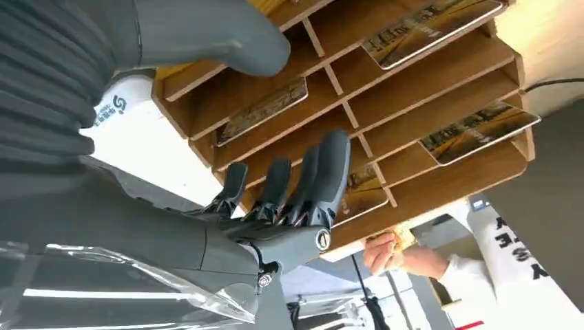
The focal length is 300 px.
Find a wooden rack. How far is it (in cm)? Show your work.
Pixel: (394, 104)
Edge pixels: (211, 166), (506, 45)
Apparent size = √((506 − 211)² + (166 − 45)²) = 319 px
Physical size ≈ 20.3 cm
Distance = focal length × physical size / apparent size = 300 × 20.3 / 319 = 19.1 cm
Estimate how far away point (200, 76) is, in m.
0.191
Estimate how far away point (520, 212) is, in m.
0.332
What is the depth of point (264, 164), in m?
0.225
